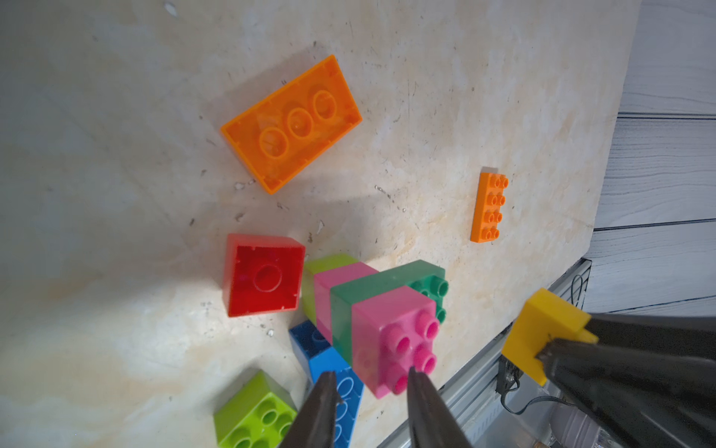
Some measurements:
The maximum extent of the orange brick at (x=294, y=125) is roughly 62 millimetres.
The width of the pink square brick at (x=396, y=325) is 32 millimetres.
The orange brick at (x=294, y=125) appears at a camera distance of 119 millimetres.
